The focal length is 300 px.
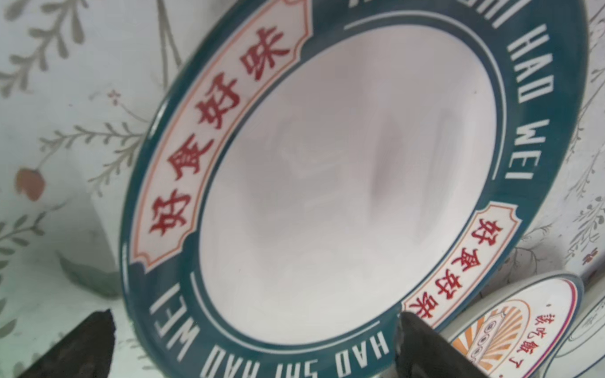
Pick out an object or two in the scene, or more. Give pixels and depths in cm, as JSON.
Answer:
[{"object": "teal plate", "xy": [336, 171], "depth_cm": 11.0}]

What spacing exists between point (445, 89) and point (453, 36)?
0.68 inches

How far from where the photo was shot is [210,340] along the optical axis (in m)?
0.117

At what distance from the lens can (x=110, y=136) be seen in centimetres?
7.2

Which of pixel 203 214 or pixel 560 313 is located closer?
pixel 203 214

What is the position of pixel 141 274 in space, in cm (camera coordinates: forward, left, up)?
(8.5, 4.8, -2.4)

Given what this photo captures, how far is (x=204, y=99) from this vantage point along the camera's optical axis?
7.4 cm

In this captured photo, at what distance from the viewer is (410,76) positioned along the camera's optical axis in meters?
0.105

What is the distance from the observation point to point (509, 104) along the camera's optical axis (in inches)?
5.22

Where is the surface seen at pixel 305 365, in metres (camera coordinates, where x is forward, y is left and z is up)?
(0.153, 0.000, -0.078)

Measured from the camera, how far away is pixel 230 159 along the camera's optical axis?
3.50 inches

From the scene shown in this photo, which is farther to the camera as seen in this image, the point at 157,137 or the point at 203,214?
the point at 203,214

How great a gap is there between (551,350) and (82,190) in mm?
379

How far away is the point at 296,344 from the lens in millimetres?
148

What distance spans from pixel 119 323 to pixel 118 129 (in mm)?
68

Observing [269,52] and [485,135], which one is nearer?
[269,52]

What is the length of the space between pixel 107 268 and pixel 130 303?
0.047ft

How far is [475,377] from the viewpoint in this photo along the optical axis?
74 mm
